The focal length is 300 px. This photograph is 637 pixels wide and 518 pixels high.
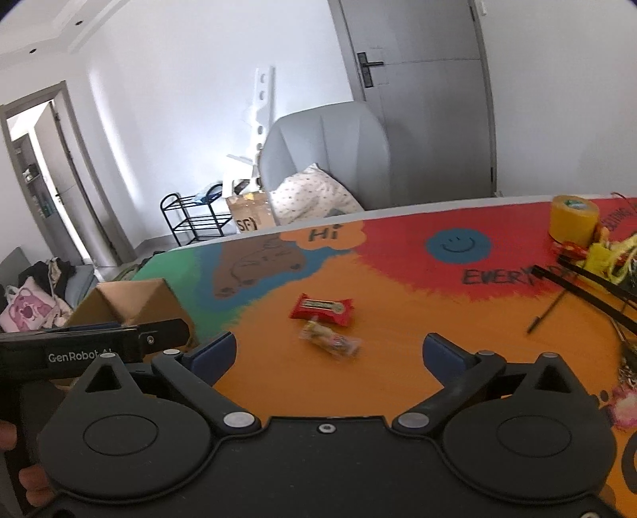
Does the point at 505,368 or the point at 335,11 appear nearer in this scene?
the point at 505,368

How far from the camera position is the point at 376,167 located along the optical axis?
946mm

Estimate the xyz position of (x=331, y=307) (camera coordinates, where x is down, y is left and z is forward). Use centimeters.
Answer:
(5.0, -0.4, 32.7)

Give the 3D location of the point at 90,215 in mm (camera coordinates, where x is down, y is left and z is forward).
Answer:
(-485, 2436, 2306)

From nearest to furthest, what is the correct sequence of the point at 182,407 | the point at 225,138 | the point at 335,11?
1. the point at 182,407
2. the point at 335,11
3. the point at 225,138

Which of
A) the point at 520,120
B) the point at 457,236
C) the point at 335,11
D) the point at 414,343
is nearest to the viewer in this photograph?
the point at 414,343

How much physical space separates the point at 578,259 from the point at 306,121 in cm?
99.0

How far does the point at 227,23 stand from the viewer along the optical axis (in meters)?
1.441

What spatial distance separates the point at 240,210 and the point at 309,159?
3.324ft

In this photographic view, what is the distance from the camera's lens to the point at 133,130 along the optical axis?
2016mm

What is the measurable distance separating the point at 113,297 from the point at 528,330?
510 millimetres

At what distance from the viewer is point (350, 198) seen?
3.335ft

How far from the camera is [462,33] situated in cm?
126.3

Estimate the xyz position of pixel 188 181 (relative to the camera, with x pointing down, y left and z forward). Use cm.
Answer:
(-67.5, 115.2, 222.4)

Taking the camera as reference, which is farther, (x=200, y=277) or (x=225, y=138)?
(x=225, y=138)

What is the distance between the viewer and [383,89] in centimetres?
160.5

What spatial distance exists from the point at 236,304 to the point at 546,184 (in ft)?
4.414

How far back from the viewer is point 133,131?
2.021 metres

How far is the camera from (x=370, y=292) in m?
0.361

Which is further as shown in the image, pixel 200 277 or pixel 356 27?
pixel 356 27

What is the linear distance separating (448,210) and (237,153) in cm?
189.5

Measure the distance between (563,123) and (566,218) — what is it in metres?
0.851

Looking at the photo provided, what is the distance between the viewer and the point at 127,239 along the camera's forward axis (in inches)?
100.81
